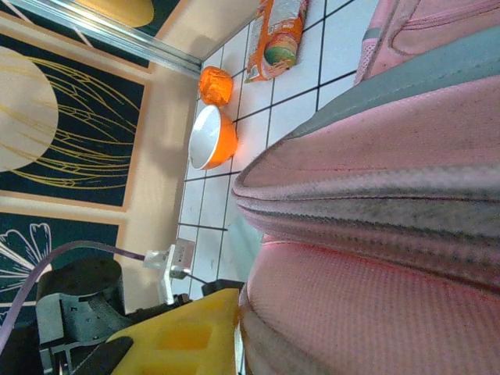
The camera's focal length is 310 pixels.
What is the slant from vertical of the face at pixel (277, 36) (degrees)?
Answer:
80
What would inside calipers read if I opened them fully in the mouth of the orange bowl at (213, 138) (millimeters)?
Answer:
107
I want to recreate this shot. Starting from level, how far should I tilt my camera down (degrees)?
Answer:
34
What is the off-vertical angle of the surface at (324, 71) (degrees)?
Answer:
90
